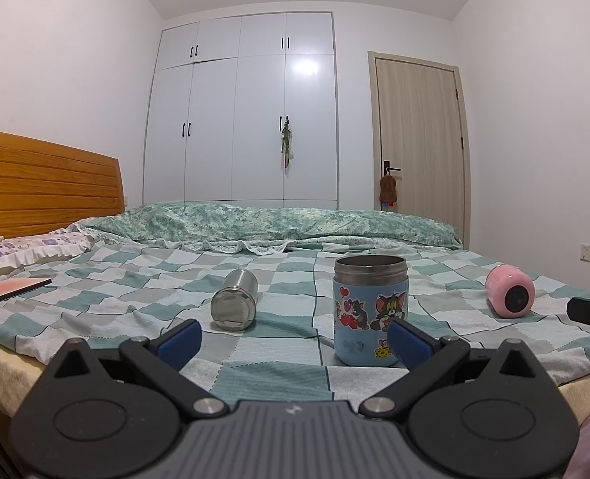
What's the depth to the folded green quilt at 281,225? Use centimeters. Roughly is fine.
122 centimeters
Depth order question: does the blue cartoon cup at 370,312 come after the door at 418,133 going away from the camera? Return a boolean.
false
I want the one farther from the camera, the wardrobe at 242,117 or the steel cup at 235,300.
the wardrobe
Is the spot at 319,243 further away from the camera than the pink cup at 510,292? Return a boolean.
true
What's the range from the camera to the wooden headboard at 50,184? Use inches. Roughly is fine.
47 inches
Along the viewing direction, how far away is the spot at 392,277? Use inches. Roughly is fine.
11 inches
